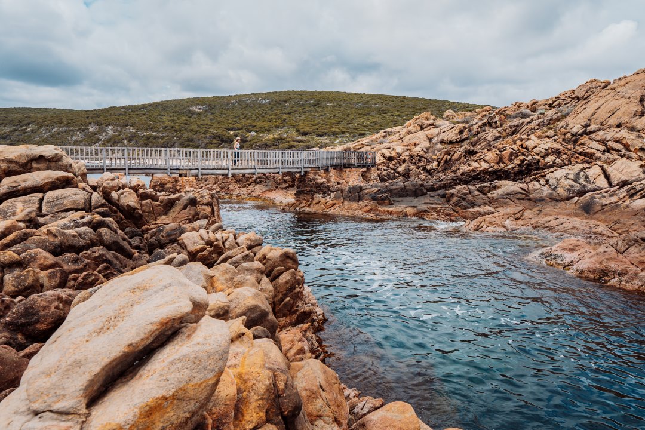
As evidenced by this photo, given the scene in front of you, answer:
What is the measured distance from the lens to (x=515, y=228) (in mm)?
31344

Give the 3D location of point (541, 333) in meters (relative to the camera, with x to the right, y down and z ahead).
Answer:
(7.62, 4.13, 13.01)

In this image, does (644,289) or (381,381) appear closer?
(381,381)

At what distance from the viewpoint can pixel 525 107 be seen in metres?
51.6

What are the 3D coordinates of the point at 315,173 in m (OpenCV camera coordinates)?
(-1.02, -5.66, 50.94)

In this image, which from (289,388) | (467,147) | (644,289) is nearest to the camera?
(289,388)

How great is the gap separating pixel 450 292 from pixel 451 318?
302 centimetres

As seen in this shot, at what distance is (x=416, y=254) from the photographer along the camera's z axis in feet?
81.0

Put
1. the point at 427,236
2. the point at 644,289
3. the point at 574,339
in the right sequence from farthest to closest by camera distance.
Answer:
the point at 427,236
the point at 644,289
the point at 574,339

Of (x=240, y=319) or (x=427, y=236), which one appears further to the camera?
(x=427, y=236)

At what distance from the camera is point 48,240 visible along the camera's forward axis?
11383 mm

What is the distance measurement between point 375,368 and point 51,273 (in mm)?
9504

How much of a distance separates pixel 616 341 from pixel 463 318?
4727 millimetres

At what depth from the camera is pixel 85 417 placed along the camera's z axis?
4.39 meters

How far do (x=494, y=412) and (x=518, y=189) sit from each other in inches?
1232

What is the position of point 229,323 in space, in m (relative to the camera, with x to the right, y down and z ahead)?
(-1.88, 2.21, 7.58)

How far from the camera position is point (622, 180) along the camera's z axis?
31062mm

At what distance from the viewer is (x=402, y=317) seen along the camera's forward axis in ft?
48.6

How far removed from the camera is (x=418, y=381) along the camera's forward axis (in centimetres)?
1027

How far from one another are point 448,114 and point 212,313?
67.1 metres

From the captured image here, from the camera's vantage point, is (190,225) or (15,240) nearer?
(15,240)

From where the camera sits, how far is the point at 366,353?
12.0 m

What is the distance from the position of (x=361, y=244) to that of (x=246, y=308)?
19.5m
